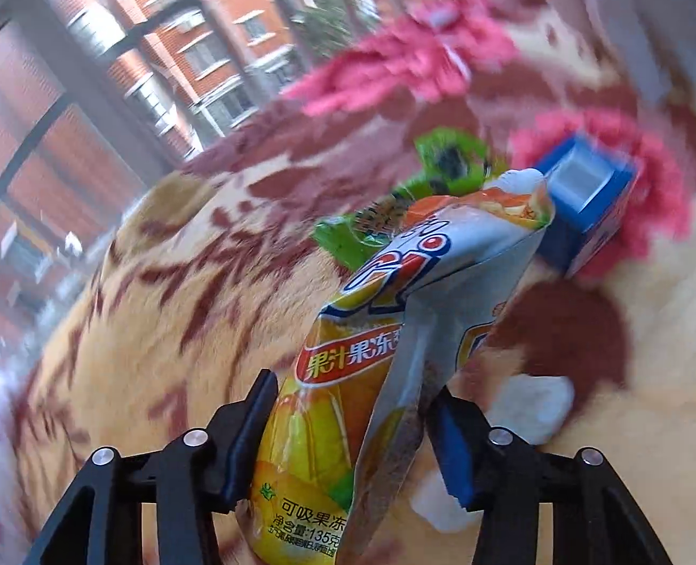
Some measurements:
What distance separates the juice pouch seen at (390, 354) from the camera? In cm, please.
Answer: Approx. 8.0 cm
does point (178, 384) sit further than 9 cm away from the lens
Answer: Yep
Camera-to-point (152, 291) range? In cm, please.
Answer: Approx. 28.7 cm
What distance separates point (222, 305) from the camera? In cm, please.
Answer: Approx. 24.6 cm
